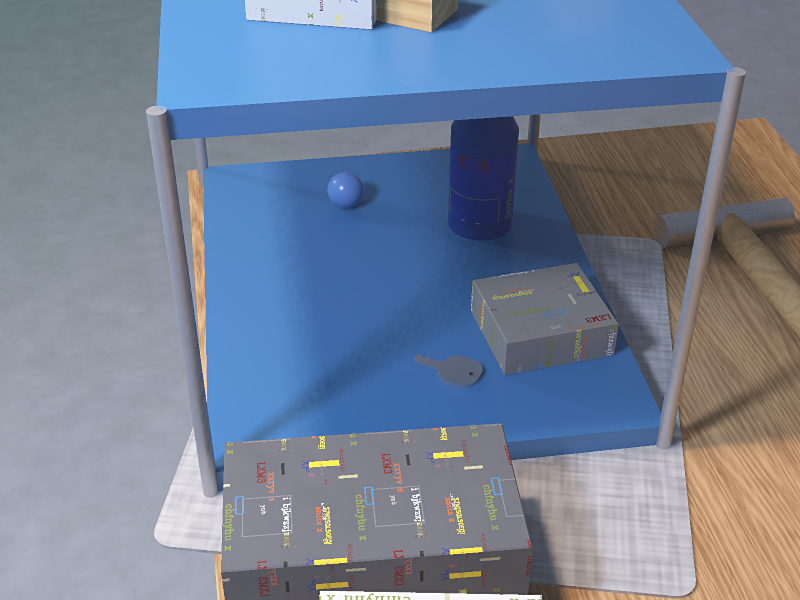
The range offset of the ball at (x=345, y=189) beyond the box at (x=543, y=318) is 14 cm.
The distance between the lens and the hammer at (x=745, y=246) is 88 cm.
The distance from the camera to the spot at pixel (x=655, y=428) is 73 cm.
Along the camera's viewing axis, the key at (x=454, y=370) is 77 cm out.
The range from the camera to the spot at pixel (x=718, y=47) is 315 cm.
